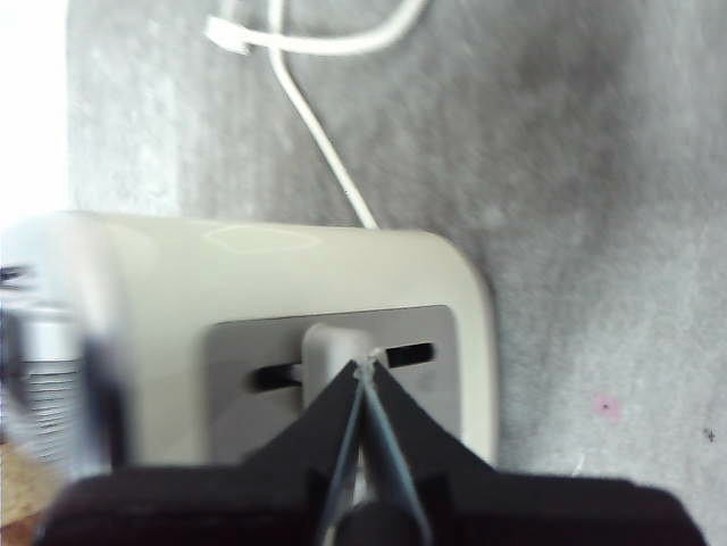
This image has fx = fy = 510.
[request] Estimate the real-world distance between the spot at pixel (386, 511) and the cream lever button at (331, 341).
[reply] 7.9 cm
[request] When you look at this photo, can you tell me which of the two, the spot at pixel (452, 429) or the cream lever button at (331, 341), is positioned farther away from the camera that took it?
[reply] The spot at pixel (452, 429)
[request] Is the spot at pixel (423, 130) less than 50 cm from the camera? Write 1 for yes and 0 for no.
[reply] 1
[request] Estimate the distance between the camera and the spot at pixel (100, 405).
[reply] 12.8 cm
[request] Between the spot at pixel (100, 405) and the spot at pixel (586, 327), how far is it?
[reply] 18.5 cm
